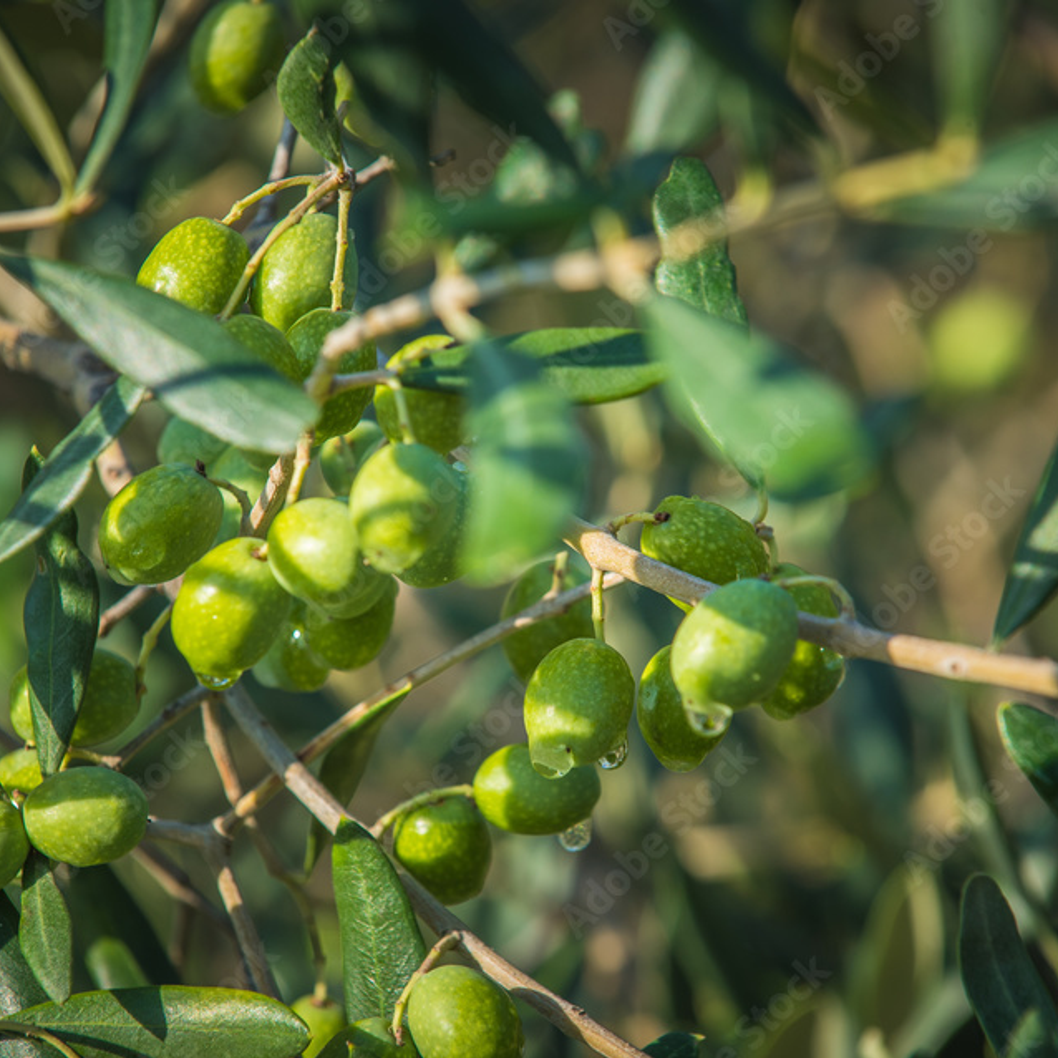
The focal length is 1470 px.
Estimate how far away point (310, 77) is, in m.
0.236
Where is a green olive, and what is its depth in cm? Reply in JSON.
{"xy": [85, 816], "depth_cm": 23.2}
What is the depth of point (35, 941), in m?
0.242
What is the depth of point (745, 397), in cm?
16.7
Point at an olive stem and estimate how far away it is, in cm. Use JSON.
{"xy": [417, 975], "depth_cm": 23.8}
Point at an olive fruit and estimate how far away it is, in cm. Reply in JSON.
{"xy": [808, 657], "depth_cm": 24.4}
